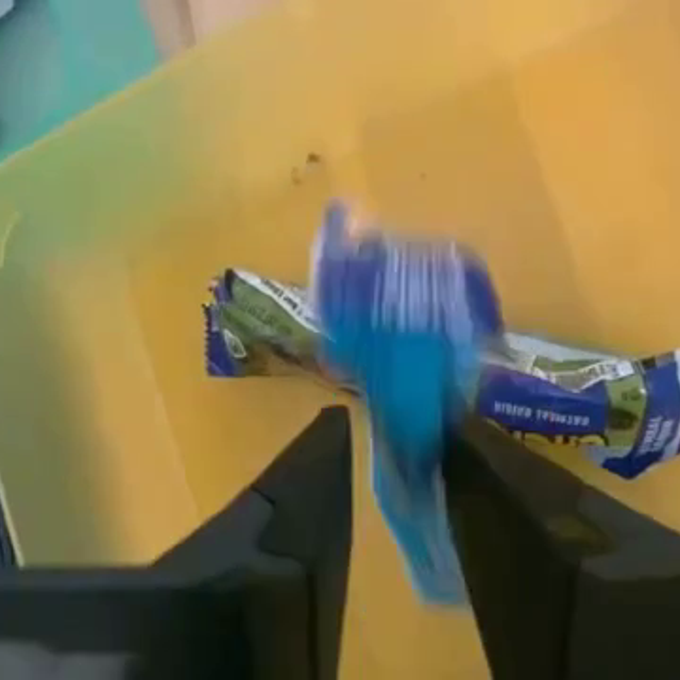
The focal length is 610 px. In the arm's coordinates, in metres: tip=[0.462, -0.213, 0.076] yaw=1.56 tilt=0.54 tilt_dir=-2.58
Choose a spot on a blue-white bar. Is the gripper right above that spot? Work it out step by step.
Blue-white bar: pixel (403, 369)
Spot straight below the gripper: (394, 438)
Error right in the picture ≈ 0.003 m
Error up in the picture ≈ 0.012 m
Picture right, in the arm's axes = (cos(yaw), sin(yaw)) = (cos(1.56), sin(1.56)) = (0.011, 1.000)
Picture up, in the arm's axes = (-sin(yaw), cos(yaw)) = (-1.000, 0.011)
Move = error right * picture right + error up * picture up = 0.003 * (0.011, 1.000) + 0.012 * (-1.000, 0.011) = (-0.012, 0.003) m
Goal = tip + move = (0.462, -0.213) + (-0.012, 0.003) = (0.450, -0.210) m
Distance to move = sqrt((-0.012)^2 + 0.003^2) = 0.012 m
Lined up (within 0.02 m)? 0.012 < 0.02, so yes
